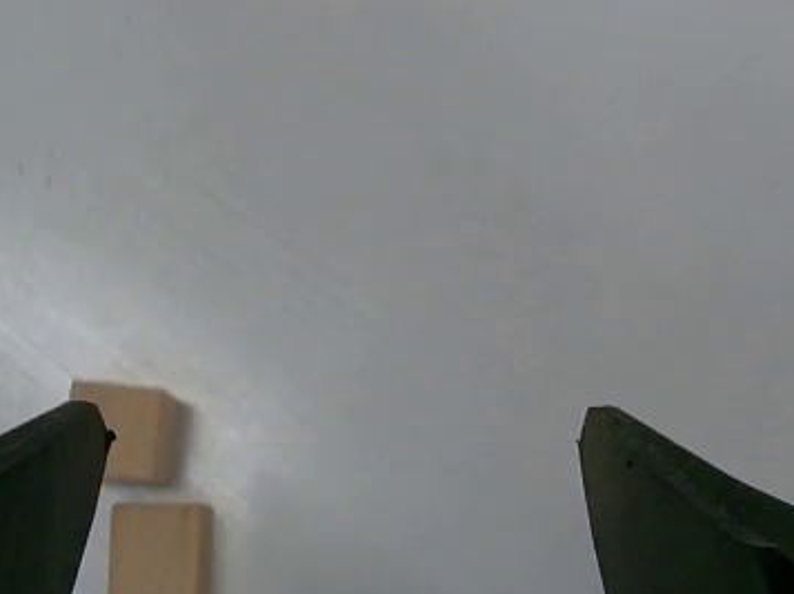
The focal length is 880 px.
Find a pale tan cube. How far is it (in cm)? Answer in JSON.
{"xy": [143, 417], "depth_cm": 27.8}
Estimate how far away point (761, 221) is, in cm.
32.8
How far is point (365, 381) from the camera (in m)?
0.312
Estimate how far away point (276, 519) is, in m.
0.301
